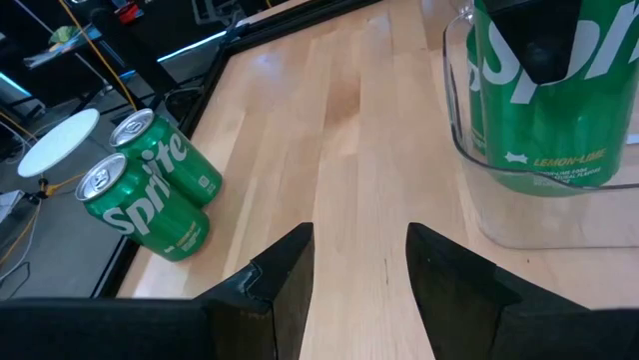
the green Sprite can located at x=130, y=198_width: 6.3cm
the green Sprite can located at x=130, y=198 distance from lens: 28.6cm
